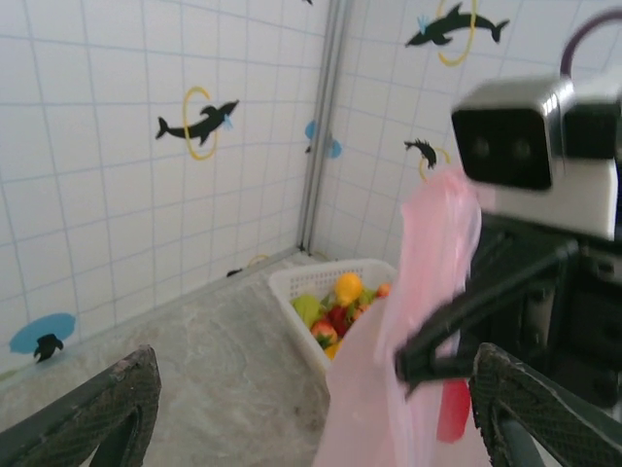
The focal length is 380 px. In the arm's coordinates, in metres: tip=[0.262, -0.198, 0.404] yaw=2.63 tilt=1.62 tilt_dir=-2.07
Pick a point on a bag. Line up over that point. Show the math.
Bag: pixel (376, 427)
Going straight down, the gripper lands: below the picture
Error right in the picture: about 0.034 m
Error up in the picture: about 0.034 m
Picture right, in the arm's axes = (cos(yaw), sin(yaw)) = (cos(2.63), sin(2.63)) = (-0.872, 0.490)
Picture up, in the arm's axes = (-sin(yaw), cos(yaw)) = (-0.490, -0.872)
Move = error right * picture right + error up * picture up = 0.034 * (-0.872, 0.490) + 0.034 * (-0.490, -0.872) = (-0.046, -0.013) m
New position = tip + move = (0.262, -0.198) + (-0.046, -0.013) = (0.216, -0.211) m
Length of the move = sqrt((-0.046)^2 + (-0.013)^2) = 0.048 m
Lined up before the move (within 0.02 m)? 0.048 >= 0.02, so no
